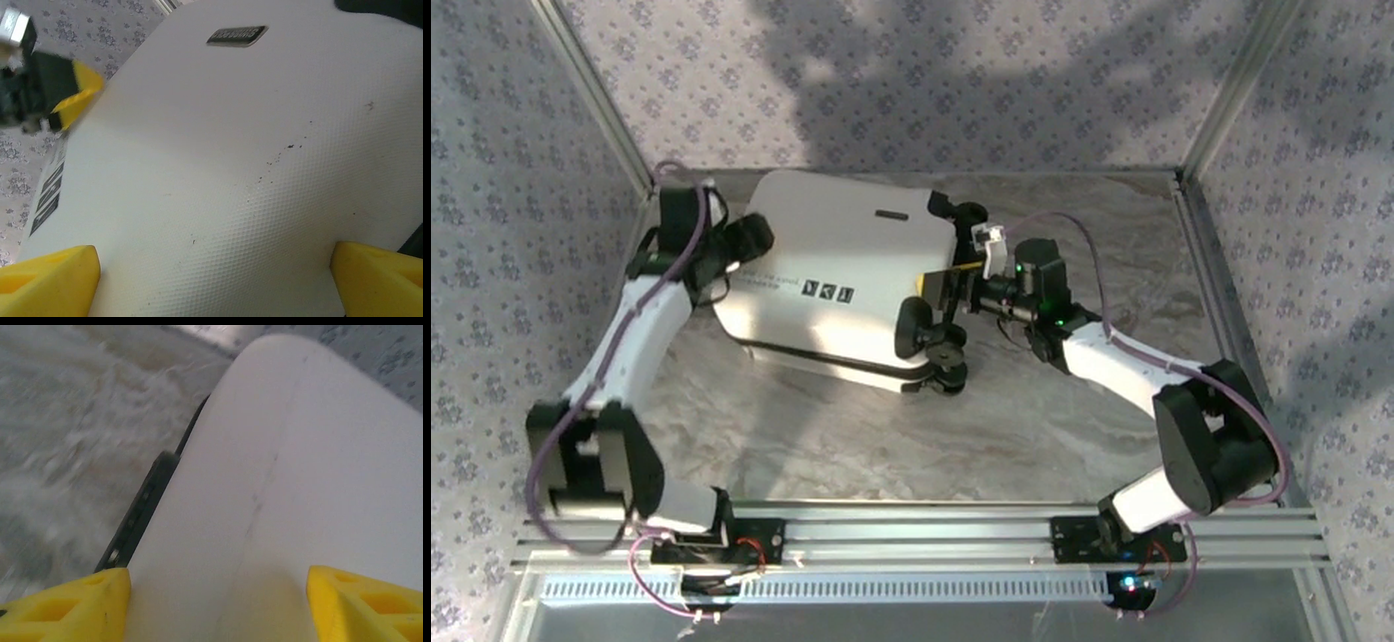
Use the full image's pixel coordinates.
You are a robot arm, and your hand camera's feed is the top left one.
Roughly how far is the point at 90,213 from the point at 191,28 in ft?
0.579

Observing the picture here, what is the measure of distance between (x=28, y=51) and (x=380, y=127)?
0.376 metres

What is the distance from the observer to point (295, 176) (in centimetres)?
7.9

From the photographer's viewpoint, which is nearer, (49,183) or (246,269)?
(246,269)

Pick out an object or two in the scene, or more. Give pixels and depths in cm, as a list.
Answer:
- dimpled shell (231, 132): 10.3 cm
- small black label (237, 34): 15.9 cm

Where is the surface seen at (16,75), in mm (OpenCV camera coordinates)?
(-194, -83, 254)

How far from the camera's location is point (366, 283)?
74 mm

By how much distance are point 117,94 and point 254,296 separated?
0.226m

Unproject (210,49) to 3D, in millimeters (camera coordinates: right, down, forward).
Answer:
(-1, -71, 168)

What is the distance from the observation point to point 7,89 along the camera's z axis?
0.250 metres

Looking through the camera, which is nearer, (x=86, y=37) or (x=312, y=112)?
(x=312, y=112)

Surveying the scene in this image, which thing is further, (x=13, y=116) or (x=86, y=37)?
(x=86, y=37)

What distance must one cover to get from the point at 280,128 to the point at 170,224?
51 mm

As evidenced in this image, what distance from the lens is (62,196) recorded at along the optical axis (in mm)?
182

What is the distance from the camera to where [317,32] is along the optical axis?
11.4 cm

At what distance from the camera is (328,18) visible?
0.117m

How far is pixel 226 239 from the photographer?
7.6cm

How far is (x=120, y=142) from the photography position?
0.168 metres
